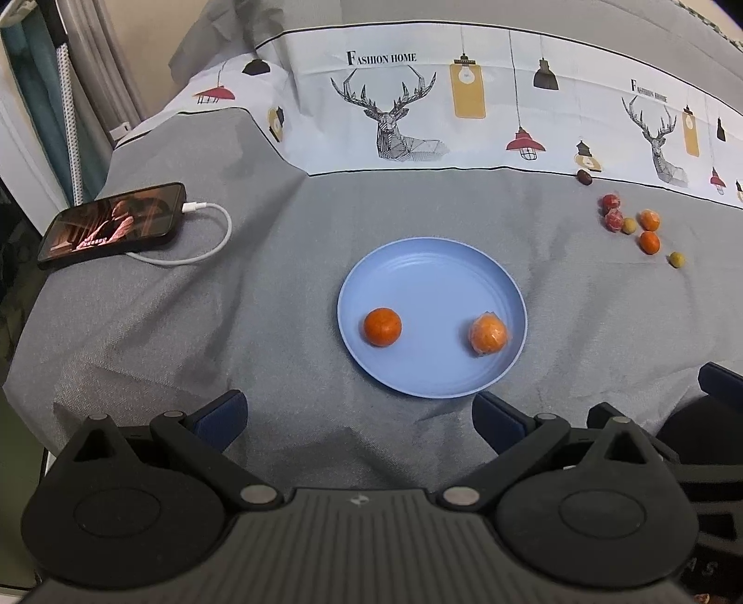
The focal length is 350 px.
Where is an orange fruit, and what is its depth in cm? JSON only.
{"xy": [383, 325], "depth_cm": 34.2}
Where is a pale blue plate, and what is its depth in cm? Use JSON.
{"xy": [439, 284], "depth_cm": 39.6}
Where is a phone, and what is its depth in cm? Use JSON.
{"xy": [143, 219], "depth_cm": 25.8}
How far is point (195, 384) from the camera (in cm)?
25.4
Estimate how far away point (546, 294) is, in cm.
37.9
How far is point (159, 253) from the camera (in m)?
0.258
